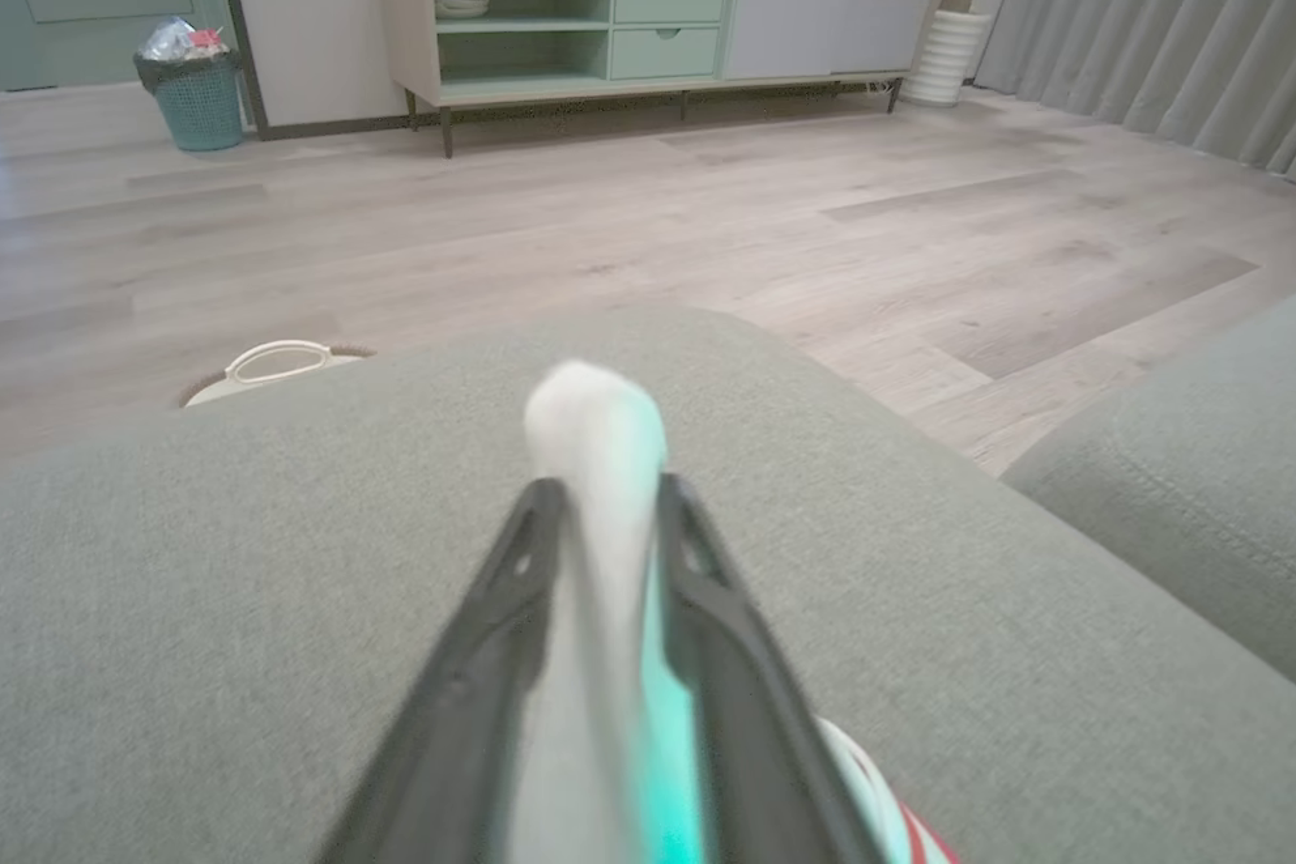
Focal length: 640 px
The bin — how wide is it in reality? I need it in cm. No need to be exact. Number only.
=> 21
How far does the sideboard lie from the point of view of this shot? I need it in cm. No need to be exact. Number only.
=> 195
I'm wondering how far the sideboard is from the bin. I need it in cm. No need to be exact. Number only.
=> 136
